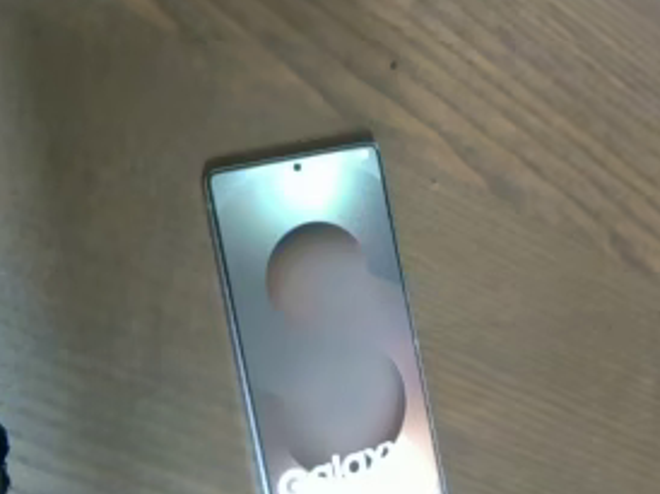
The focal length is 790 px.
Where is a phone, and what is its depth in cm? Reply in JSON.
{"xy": [350, 427], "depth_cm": 32.4}
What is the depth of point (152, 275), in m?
0.304
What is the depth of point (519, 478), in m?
0.370
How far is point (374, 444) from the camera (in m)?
0.328
